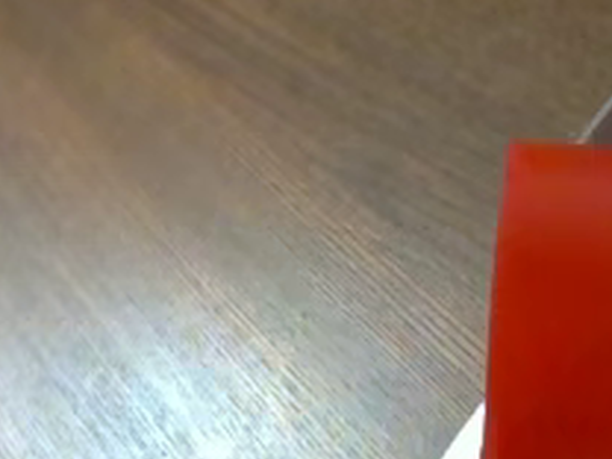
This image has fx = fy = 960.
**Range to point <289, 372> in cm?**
Point <289, 372> lies at roughly 30.9 centimeters from the camera.

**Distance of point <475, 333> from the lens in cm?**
The depth of point <475, 333> is 26.2 centimeters.

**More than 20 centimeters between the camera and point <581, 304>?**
nope

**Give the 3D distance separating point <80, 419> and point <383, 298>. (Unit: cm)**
From point <80, 419> to point <383, 298> it is 14.9 centimeters.

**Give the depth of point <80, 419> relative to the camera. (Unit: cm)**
Point <80, 419> lies at roughly 37.9 centimeters from the camera.

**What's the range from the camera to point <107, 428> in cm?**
The image puts point <107, 428> at a depth of 36.6 centimeters.

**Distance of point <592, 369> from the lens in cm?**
The image puts point <592, 369> at a depth of 10.2 centimeters.

